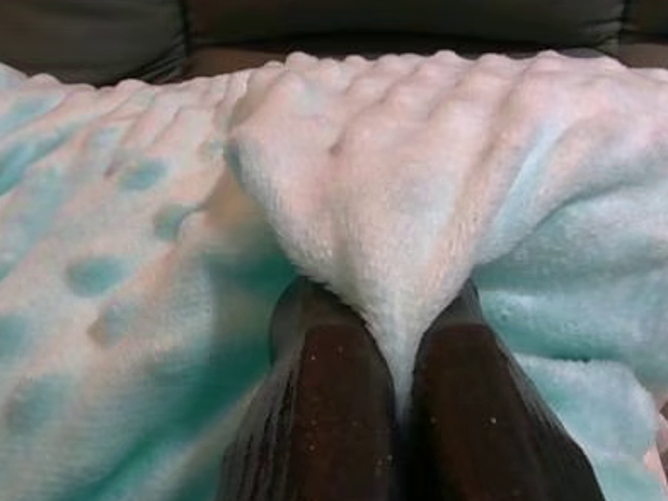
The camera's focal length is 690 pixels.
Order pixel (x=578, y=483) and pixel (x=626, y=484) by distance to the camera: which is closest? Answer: pixel (x=578, y=483)
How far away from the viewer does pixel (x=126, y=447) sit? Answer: approx. 4 inches
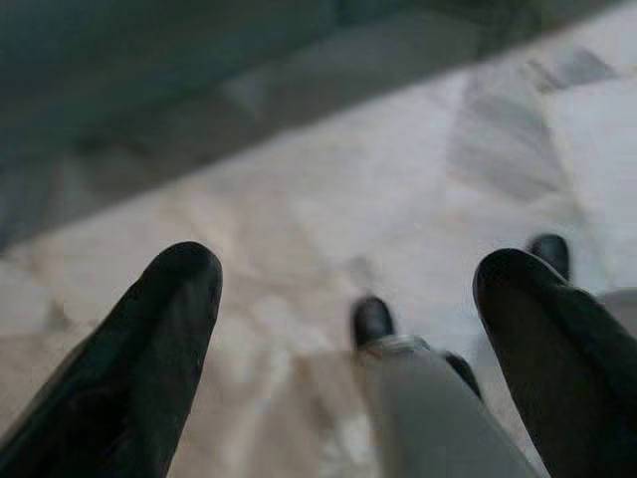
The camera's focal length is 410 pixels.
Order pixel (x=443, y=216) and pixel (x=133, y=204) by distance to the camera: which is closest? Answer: pixel (x=443, y=216)
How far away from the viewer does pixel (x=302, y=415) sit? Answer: approx. 26 inches
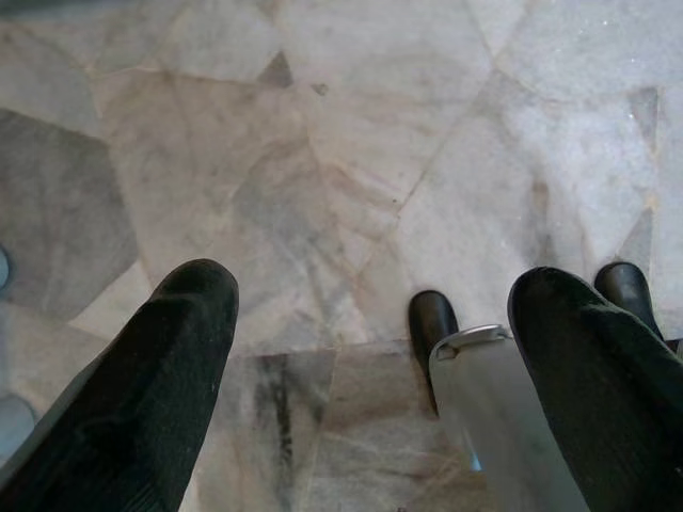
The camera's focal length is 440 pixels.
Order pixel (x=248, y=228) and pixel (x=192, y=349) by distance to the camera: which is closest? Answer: pixel (x=192, y=349)
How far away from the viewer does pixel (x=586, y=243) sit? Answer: approx. 25 inches
